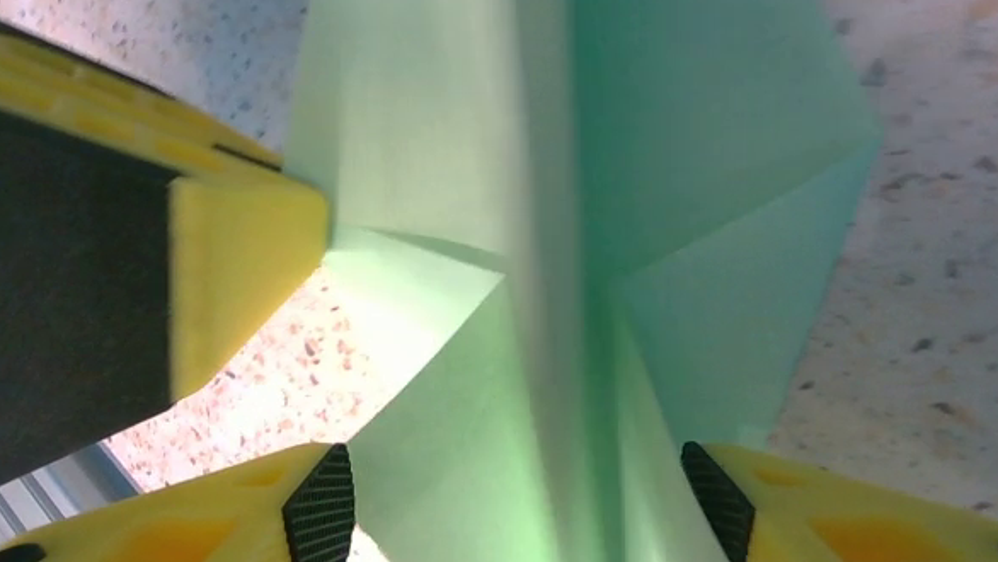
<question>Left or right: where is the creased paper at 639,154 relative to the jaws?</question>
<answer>Right.</answer>
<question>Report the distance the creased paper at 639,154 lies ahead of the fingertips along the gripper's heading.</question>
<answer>3.5 centimetres.</answer>
